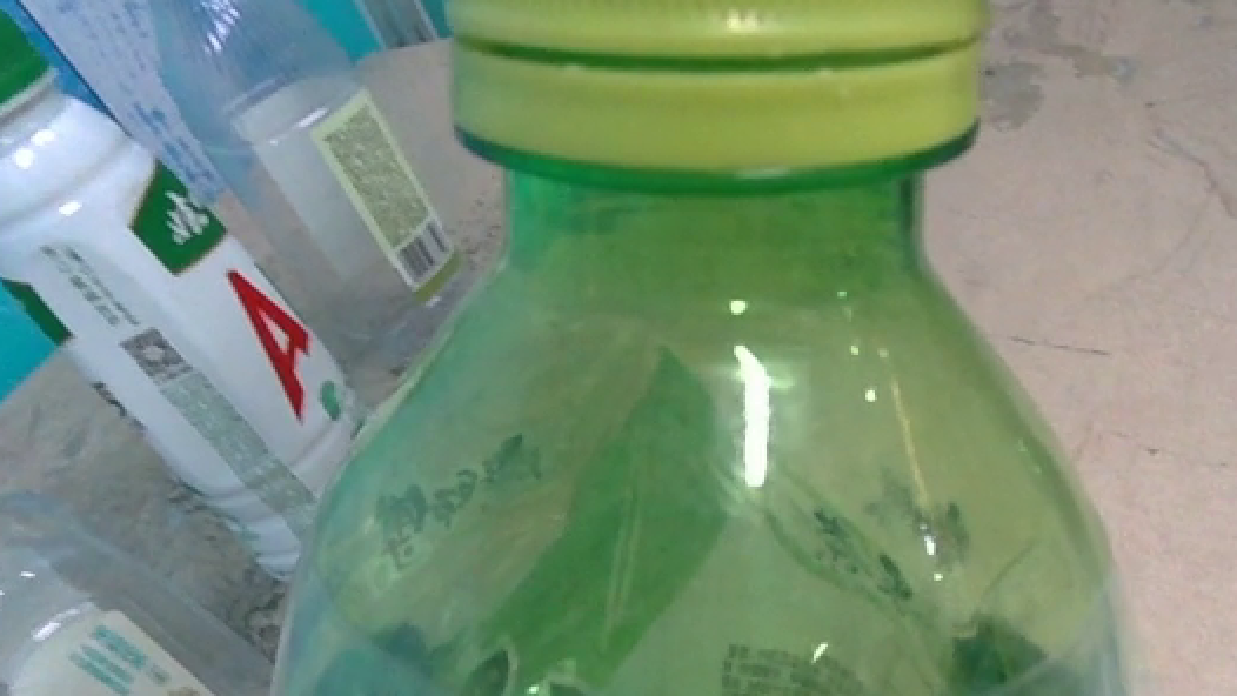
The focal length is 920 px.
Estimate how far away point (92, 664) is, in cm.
22.8
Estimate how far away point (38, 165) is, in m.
0.234
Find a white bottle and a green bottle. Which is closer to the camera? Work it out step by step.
White bottle: at (92, 231), depth ≈ 24.1 cm
Green bottle: at (704, 593), depth ≈ 5.0 cm
Depths: 5.0 < 24.1
Closer: green bottle
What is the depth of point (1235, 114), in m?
0.366
